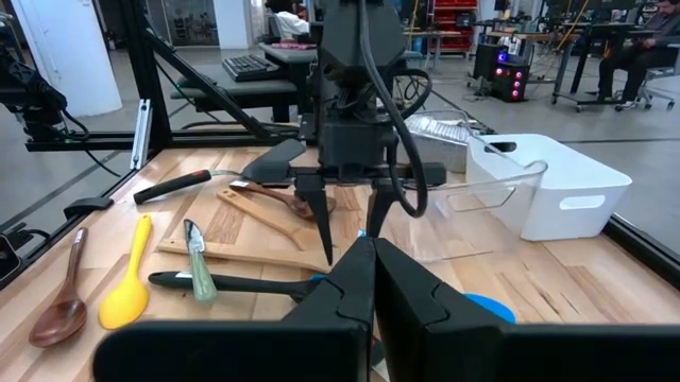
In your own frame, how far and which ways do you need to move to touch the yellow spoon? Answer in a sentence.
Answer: The fingertips need to go 226 millimeters to the left, 169 millimeters down and 182 millimeters forward.
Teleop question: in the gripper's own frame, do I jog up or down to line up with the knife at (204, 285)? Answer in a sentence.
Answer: To aim directly at the knife at (204, 285), the end effector must shift, in its own frame, down.
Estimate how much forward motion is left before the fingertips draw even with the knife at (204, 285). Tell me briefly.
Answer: 179 millimeters more.
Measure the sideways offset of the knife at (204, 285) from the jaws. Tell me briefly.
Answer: Best guess: 141 millimeters to the left.
